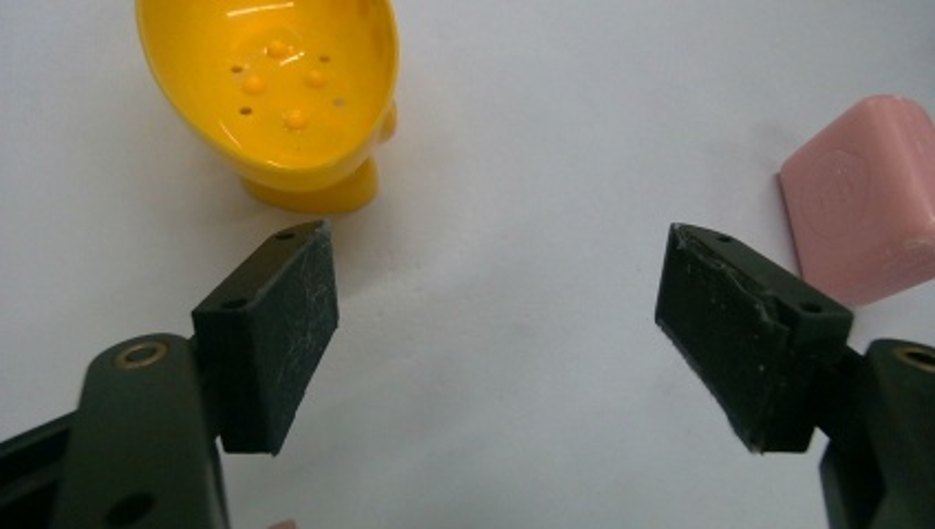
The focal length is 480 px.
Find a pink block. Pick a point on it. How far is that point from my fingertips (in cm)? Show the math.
Where the fingertips would meet: at (488, 244), depth: about 10.8 cm
Pink block: at (858, 179), depth: about 18.9 cm
Forward = object depth - fingertip depth = 18.9 - 10.8 = 8.1 cm
Right of the fingertips: about 15.1 cm
Down from the fingertips: about -2.9 cm
Distance = sqrt(forward^2 + right^2 + down^2) = sqrt(8.1^2 + 15.1^2 + (-2.9)^2) = 17.4 cm
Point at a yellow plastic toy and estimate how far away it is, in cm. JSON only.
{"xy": [274, 69], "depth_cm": 17.6}
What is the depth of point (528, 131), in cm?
21.9
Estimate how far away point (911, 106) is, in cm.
19.3
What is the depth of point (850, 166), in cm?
19.5
